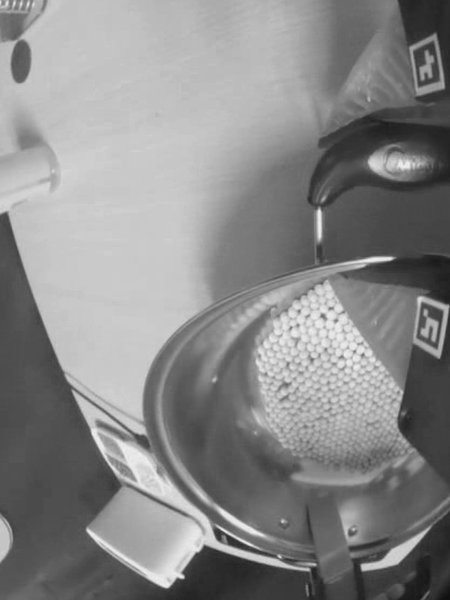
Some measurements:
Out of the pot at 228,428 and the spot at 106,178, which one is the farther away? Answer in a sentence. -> The more distant is the spot at 106,178.
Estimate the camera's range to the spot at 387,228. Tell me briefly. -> Close to 215 mm.
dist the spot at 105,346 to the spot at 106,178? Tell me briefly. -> Just about 250 mm.
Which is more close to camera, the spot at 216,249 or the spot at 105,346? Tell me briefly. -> The spot at 216,249, by the look of it.
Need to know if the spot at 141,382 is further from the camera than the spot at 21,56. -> Yes.
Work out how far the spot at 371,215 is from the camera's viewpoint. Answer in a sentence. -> The spot at 371,215 sits about 216 mm away.
